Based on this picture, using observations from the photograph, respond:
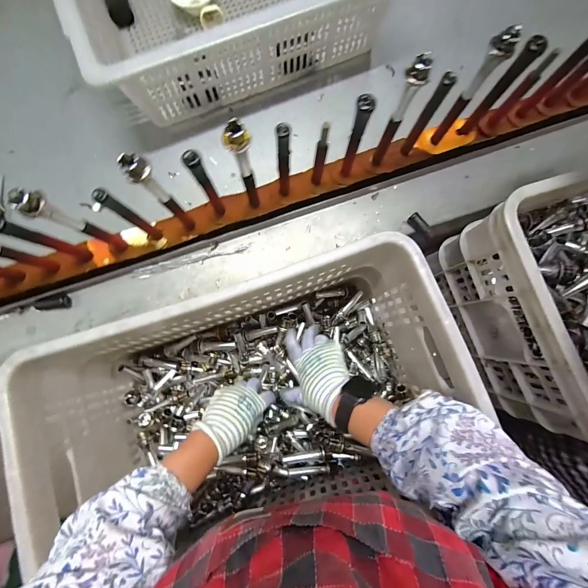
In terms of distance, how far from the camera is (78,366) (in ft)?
1.448

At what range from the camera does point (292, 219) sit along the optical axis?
0.479 m

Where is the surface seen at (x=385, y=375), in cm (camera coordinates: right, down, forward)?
(17.0, 15.1, 54.2)

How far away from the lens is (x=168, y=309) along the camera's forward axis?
0.348 meters

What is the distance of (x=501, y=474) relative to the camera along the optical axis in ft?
0.862

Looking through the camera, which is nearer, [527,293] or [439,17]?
[527,293]

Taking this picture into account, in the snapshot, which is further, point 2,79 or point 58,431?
point 2,79

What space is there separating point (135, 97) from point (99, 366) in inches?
17.43

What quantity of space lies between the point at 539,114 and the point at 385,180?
0.299 m

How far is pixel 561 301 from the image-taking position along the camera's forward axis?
16.60 inches

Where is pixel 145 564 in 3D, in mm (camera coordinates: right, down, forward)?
(-147, 268, 289)

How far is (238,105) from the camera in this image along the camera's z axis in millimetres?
528

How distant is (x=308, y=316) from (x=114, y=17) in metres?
0.665

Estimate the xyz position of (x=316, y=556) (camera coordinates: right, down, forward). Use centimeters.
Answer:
(1.4, 16.7, 18.5)

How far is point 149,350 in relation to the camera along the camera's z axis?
1.861 feet

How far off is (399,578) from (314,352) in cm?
29.9

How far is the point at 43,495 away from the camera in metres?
0.337

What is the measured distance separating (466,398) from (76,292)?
0.581 metres

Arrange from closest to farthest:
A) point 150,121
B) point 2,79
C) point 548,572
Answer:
point 548,572 → point 150,121 → point 2,79

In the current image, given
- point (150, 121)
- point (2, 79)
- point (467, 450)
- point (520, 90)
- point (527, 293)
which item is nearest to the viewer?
point (467, 450)

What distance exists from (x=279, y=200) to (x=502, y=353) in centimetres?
43.8

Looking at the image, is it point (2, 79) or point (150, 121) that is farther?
point (2, 79)

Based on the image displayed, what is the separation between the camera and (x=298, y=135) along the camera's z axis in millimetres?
518
